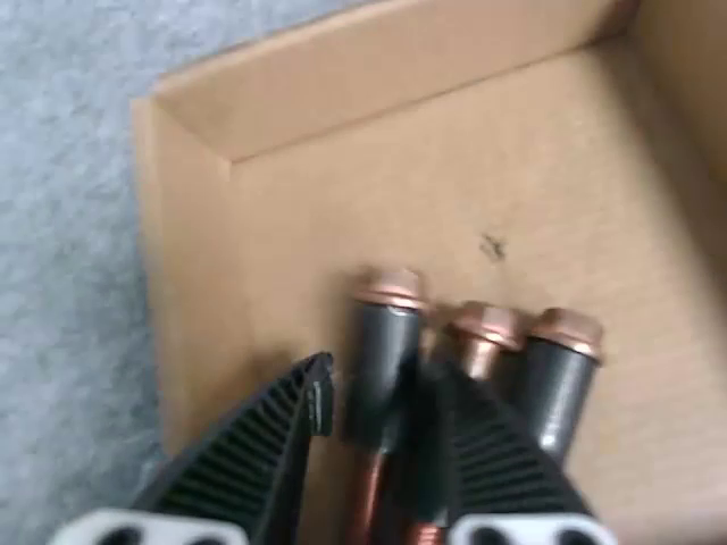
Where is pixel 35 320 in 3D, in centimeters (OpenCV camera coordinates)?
(-11.5, 1.6, 17.2)

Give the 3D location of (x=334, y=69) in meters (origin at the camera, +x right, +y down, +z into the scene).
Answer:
(-0.012, -0.058, 0.147)

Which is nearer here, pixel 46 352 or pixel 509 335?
pixel 509 335

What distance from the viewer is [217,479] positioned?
3.27 inches

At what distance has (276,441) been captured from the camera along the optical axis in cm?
9.4

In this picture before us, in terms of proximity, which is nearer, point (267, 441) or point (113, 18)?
point (267, 441)

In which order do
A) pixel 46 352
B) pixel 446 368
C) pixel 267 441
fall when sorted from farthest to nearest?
pixel 46 352 > pixel 446 368 > pixel 267 441

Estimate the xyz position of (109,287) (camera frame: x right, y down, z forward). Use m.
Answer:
(-0.089, 0.005, 0.171)

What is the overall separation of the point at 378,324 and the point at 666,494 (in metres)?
0.081

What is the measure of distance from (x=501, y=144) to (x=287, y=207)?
0.071 meters

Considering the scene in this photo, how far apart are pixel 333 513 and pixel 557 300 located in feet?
0.275

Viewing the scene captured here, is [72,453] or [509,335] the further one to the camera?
[72,453]

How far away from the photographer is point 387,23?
138mm

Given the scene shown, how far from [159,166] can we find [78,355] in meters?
0.075

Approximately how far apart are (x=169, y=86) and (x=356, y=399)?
9.8 cm

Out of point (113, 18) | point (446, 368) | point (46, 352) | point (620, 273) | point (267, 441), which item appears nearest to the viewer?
point (267, 441)

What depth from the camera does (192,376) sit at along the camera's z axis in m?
0.116

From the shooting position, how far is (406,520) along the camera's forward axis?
11.4cm

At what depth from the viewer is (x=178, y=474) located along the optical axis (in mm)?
82

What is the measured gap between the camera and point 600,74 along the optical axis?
16.0 cm

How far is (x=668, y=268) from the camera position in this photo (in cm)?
13.9

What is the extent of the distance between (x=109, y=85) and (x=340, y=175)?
0.345 feet

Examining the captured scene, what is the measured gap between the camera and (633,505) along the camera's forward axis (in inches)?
4.91
